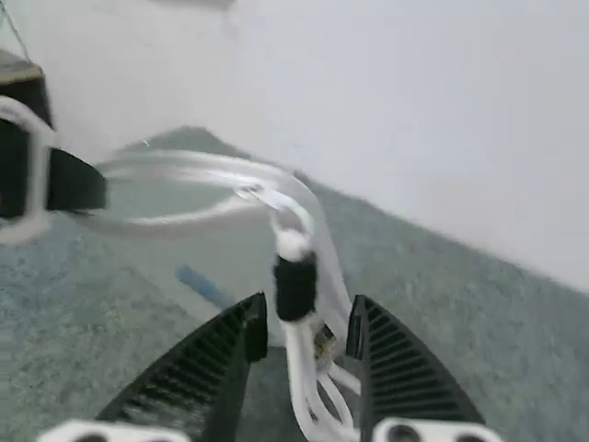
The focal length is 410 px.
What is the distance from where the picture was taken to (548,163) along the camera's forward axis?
1.364 ft

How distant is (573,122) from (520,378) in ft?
0.776

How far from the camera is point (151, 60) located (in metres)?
0.696

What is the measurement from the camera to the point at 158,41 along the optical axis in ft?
2.166

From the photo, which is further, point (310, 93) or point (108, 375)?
point (310, 93)

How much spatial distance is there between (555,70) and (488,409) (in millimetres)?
294

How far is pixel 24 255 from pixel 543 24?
0.547 m

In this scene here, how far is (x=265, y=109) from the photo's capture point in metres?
0.602

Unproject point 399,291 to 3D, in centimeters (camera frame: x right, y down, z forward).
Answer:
(10.5, 7.5, 44.5)

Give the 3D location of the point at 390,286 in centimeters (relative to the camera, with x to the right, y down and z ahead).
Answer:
(9.6, 7.1, 44.9)

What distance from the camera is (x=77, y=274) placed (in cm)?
43.1

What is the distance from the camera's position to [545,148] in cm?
40.8

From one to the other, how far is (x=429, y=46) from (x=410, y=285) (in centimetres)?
24.6

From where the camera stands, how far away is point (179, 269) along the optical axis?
0.447 m

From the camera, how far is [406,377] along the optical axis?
8.9 centimetres

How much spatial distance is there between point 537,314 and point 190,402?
444mm

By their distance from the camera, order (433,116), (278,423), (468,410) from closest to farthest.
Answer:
(468,410) → (278,423) → (433,116)

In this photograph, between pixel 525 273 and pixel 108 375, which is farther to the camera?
pixel 525 273

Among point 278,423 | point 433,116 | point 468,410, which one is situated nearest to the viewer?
point 468,410

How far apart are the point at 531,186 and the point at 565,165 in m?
0.042

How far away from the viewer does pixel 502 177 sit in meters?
0.456

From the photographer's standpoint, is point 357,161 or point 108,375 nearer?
point 108,375

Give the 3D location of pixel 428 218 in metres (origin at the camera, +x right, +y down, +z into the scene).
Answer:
(0.167, -0.004, 0.550)
